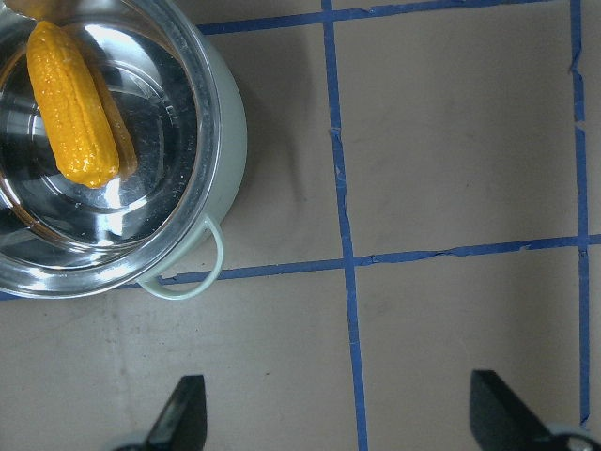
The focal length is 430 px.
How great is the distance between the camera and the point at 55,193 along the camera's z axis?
0.40 m

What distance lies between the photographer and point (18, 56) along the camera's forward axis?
365 mm

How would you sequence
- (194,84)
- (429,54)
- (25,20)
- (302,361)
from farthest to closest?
1. (302,361)
2. (429,54)
3. (25,20)
4. (194,84)

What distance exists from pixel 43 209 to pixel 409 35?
37.9cm

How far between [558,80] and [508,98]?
0.168 ft

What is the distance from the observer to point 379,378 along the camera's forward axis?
45.4 centimetres

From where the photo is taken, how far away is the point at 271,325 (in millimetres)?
448

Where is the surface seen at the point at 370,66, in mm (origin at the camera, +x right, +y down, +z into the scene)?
(62, -151, 420)

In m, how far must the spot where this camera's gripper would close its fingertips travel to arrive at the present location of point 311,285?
0.28

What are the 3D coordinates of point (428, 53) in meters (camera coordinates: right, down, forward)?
(0.118, -0.163, 0.418)

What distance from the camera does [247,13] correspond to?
0.41 metres

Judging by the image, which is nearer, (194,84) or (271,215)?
(194,84)

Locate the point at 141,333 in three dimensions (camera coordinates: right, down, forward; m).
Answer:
(-0.170, 0.114, 0.448)

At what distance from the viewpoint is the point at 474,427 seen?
0.14 metres

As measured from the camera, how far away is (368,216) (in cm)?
43.6

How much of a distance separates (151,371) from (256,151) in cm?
25.3

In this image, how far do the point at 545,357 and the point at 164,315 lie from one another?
0.40m

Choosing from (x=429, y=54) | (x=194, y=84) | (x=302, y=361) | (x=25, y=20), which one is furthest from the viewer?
(x=302, y=361)

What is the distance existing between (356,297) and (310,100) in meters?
0.20

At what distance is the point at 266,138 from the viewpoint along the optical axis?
42.7 cm

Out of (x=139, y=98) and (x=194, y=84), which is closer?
(x=194, y=84)

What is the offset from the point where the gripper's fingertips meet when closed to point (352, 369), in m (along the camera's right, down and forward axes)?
(0.038, 0.094, 0.294)

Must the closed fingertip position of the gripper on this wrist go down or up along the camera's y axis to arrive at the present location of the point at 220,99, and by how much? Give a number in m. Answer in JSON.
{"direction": "up", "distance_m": 0.146}

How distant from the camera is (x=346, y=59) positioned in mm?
419

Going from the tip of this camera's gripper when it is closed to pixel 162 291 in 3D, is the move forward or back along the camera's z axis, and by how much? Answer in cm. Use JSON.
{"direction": "forward", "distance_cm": 16.7}

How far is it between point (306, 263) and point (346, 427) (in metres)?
0.18

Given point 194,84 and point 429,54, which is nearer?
point 194,84
